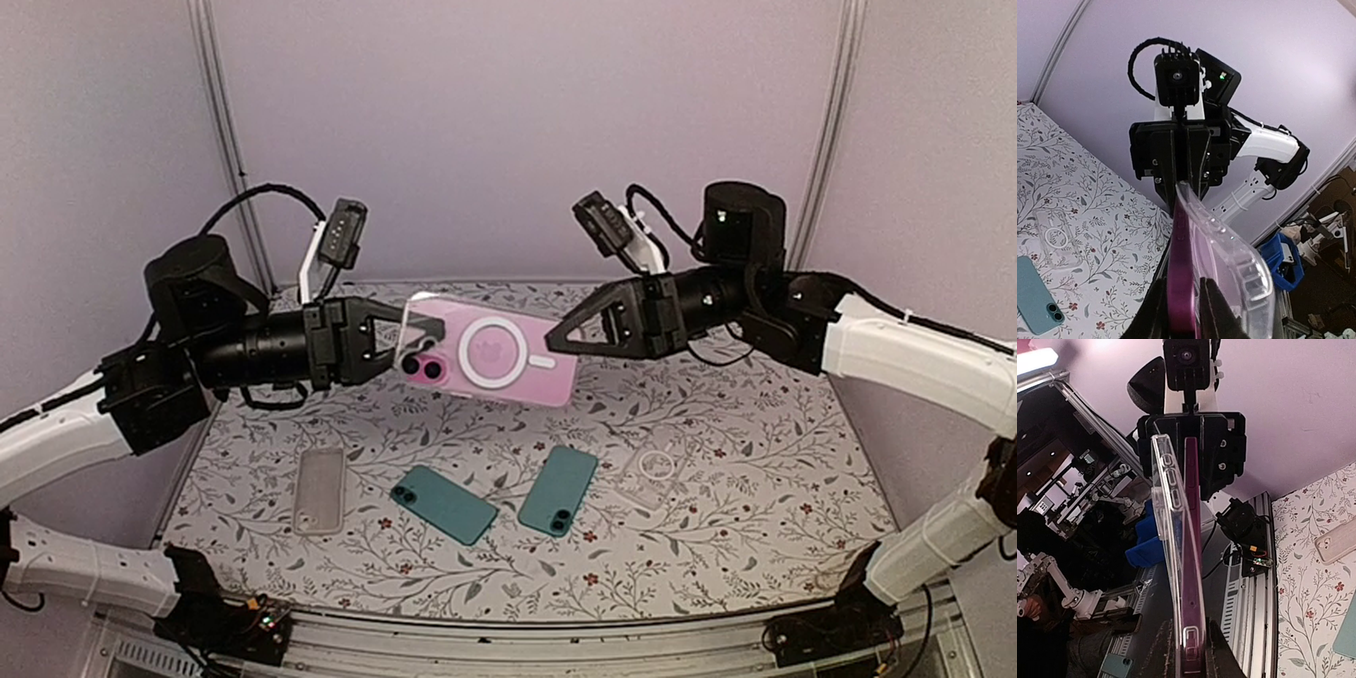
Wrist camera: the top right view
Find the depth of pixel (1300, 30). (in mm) 595 mm
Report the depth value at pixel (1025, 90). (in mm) 727 mm
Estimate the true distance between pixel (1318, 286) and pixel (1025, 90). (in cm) 404.9 cm
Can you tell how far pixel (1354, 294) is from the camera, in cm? 249.8 cm
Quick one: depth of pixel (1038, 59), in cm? 68.2 cm
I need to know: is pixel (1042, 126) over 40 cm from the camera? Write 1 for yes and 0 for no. 1
